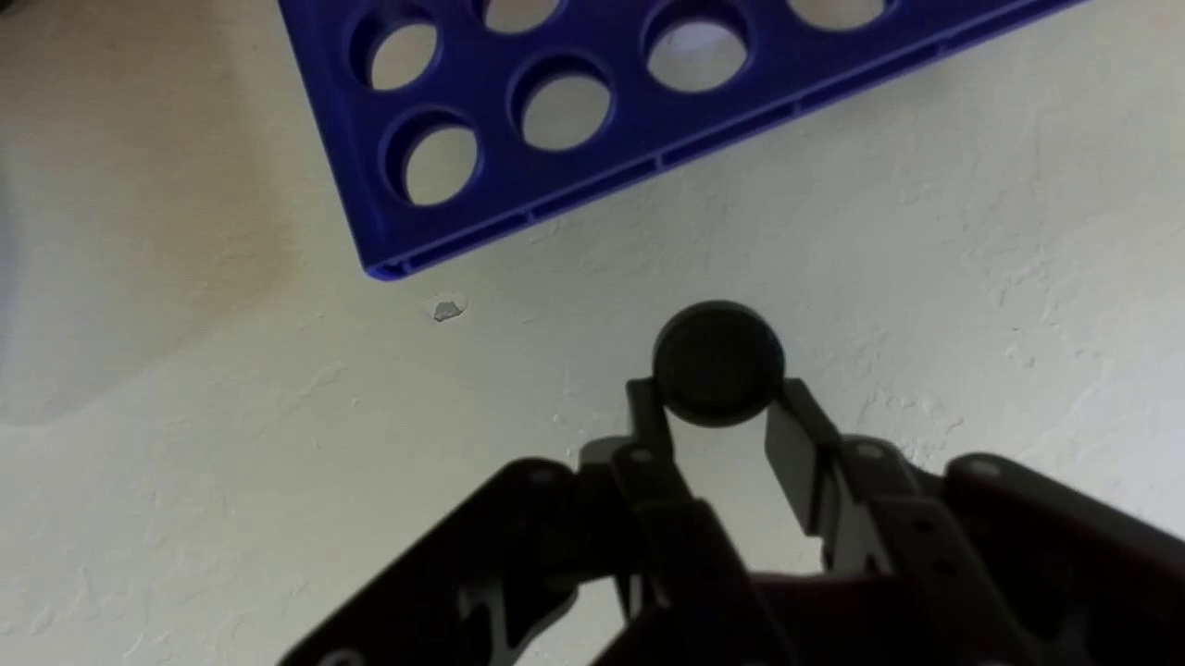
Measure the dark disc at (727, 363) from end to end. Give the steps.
Actual span ≈ 3.2 cm
Edge pixels: (653, 363), (784, 363)
Span in the image = 784 - 653 = 131 px
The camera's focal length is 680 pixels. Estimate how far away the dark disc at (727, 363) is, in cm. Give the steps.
Distance = focal length · actual span / span in the image = 680 · 3.2 / 131 = 16.6 cm
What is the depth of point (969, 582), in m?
0.086
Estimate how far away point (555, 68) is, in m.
0.175
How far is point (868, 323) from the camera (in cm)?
31.1
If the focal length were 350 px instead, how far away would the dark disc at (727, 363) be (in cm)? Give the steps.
Distance = focal length · actual span / span in the image = 350 · 3.2 / 131 = 8.5 cm
